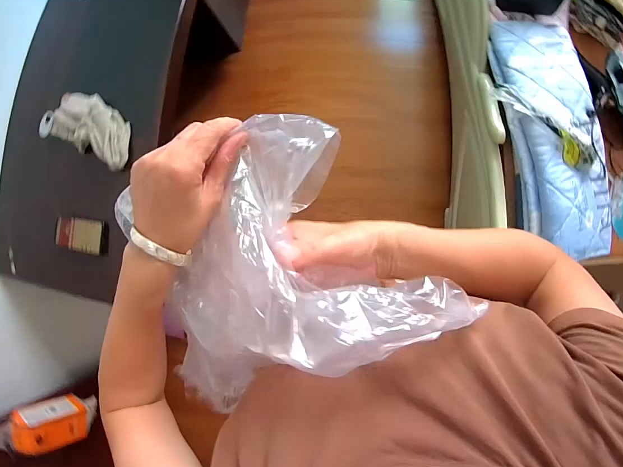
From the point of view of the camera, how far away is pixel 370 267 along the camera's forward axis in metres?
0.317

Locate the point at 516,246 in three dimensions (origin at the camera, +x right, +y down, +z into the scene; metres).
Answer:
(0.203, 0.015, 0.299)

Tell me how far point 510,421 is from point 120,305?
31.9cm

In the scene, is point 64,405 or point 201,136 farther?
point 64,405

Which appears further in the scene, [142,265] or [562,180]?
[562,180]

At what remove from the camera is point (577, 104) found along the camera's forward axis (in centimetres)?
66.3

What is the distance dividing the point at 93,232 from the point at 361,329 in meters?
0.730

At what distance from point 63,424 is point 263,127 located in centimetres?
117.1

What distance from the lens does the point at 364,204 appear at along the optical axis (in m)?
1.300

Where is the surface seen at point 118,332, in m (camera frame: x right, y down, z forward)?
(-0.183, 0.095, 0.278)

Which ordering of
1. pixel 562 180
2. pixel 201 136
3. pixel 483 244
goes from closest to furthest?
1. pixel 201 136
2. pixel 483 244
3. pixel 562 180

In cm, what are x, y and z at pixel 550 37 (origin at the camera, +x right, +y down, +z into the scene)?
(70.2, -56.7, 70.0)

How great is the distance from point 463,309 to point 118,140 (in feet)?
2.421

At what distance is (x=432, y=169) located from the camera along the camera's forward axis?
51.62 inches

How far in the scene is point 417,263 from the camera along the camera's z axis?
1.026ft

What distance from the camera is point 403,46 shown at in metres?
1.665

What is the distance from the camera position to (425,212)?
129.0 centimetres

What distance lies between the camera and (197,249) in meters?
0.297

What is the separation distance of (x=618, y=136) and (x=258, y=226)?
1.230 m

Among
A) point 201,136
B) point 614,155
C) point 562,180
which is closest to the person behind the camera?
point 201,136

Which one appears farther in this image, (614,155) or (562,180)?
(614,155)

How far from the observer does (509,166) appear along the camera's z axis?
0.811 m

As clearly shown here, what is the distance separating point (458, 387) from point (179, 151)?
26.3cm
